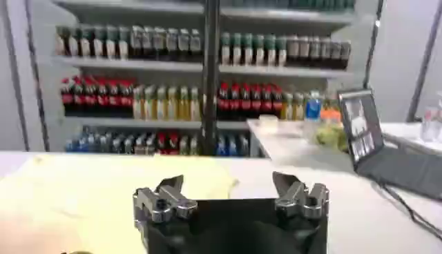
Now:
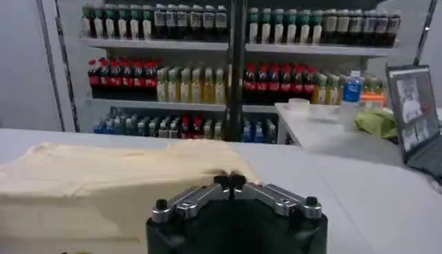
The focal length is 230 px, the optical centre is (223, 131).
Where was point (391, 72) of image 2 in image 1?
[340, 95]
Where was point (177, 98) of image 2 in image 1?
[153, 116]
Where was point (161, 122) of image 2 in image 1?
[136, 140]
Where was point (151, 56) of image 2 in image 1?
[126, 76]
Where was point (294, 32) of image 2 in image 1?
[262, 56]
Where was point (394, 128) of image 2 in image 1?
[346, 141]
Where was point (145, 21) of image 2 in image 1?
[121, 42]
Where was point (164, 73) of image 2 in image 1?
[140, 92]
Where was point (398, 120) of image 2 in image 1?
[348, 134]
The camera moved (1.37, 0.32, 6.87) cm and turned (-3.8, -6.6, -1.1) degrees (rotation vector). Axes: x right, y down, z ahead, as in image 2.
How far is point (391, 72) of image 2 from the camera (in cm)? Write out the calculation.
Same point in image 1: (340, 95)
Lens distortion: small
Without the rotation = (340, 95) rotated by (3.8, 6.6, 1.1) degrees = (378, 79)
Shift in x = 378 - 391 = -13 px
Pixels from centre = 378 - 223 = 155 px
Depth = (focal length * move right - pixels from centre * move ahead) / shift = (230 * 1.37 - 155 * 6.87) / (-13) = (315.1 - 1064.85) / (-13) = -749.75 / (-13) = 57.7 cm
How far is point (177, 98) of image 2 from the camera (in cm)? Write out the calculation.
Same point in image 1: (153, 116)
Lens distortion: small
Without the rotation = (153, 116) rotated by (3.8, 6.6, 1.1) degrees = (181, 100)
Shift in x = 181 - 177 = 4 px, too small to triangulate
Estimated depth: about 143.9 cm
